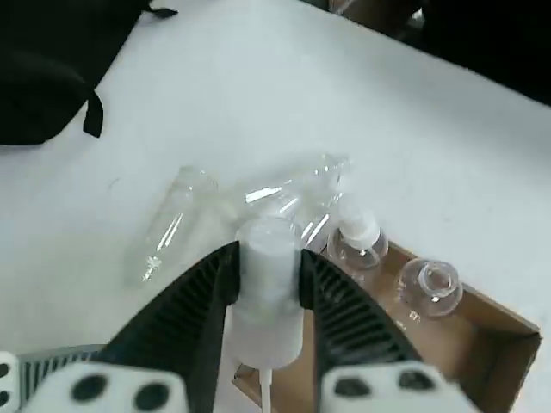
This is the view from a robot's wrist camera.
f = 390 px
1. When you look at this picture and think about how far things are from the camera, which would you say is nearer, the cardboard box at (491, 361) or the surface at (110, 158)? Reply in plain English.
Of the cardboard box at (491, 361) and the surface at (110, 158), the camera is closer to the cardboard box at (491, 361).
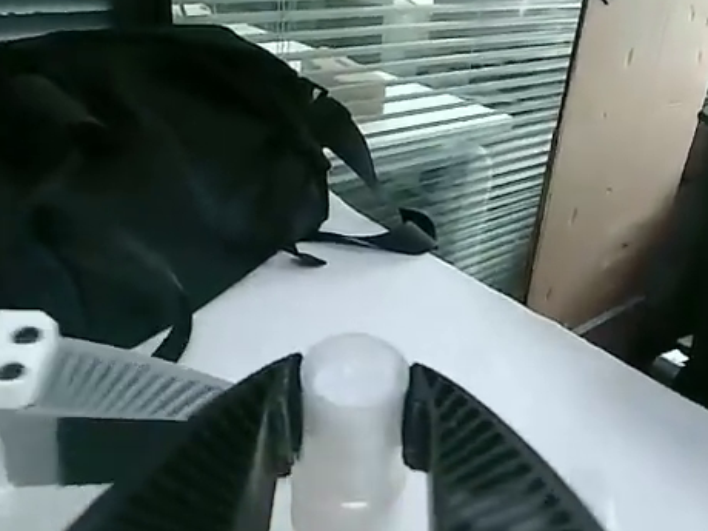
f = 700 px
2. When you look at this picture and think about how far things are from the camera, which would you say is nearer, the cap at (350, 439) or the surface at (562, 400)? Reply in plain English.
Of the cap at (350, 439) and the surface at (562, 400), the camera is closer to the cap at (350, 439).
